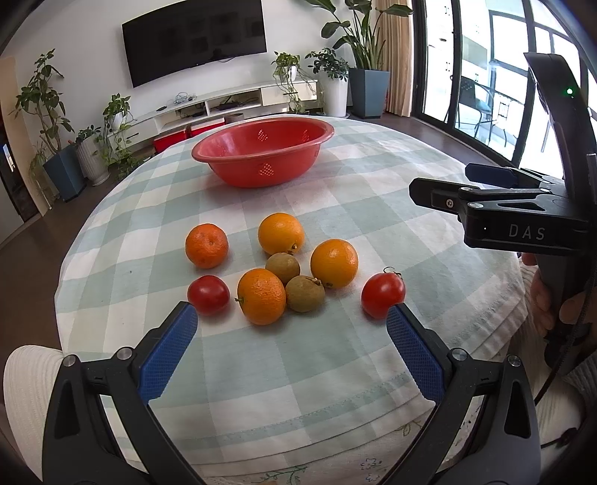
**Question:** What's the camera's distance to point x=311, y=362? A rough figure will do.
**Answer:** Somewhere near 0.13m.

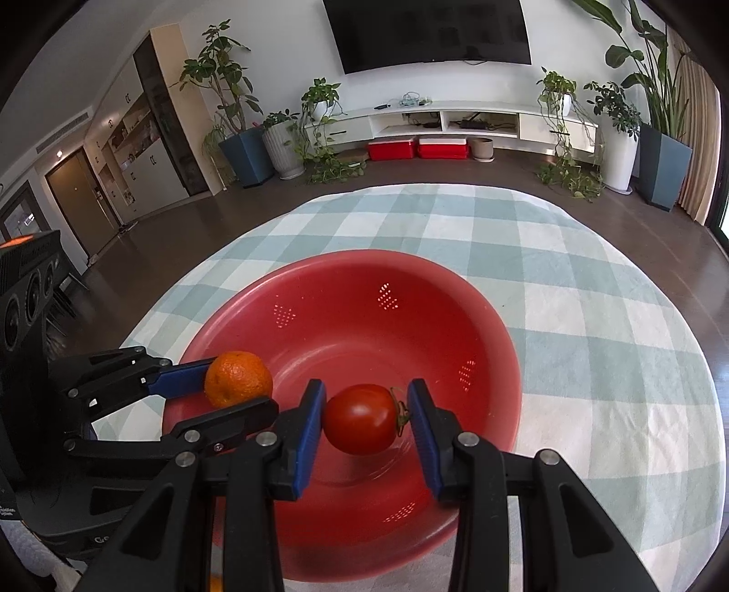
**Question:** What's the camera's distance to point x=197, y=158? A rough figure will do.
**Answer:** Somewhere near 2.16m.

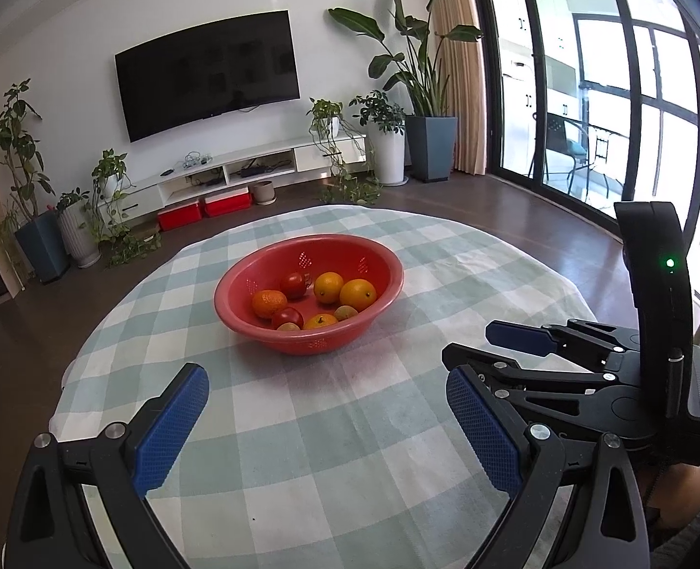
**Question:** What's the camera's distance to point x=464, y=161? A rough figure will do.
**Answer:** Somewhere near 2.40m.

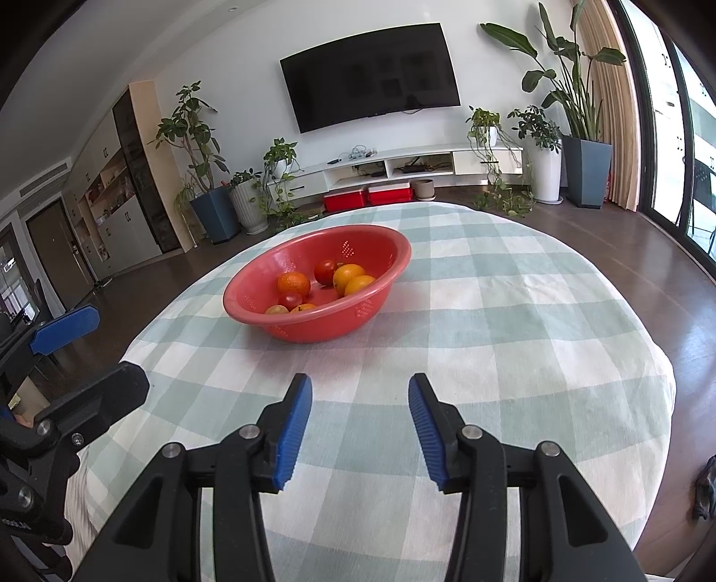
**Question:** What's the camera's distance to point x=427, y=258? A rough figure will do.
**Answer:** Somewhere near 0.34m.

